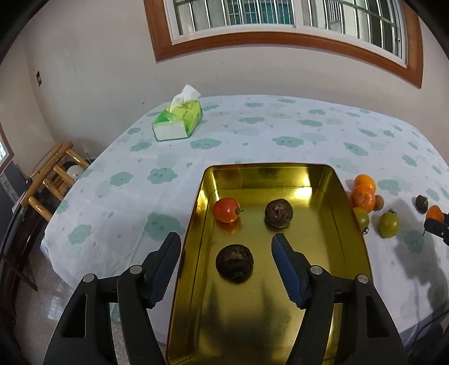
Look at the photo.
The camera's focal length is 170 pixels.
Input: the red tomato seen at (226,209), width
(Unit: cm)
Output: 3.3 cm
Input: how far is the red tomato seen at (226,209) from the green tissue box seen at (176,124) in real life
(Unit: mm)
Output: 267 mm
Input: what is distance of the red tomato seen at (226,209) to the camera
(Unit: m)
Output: 0.204 m
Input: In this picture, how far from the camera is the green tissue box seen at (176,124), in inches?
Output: 14.6 in
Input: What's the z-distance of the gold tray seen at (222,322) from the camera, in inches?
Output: 5.3 in
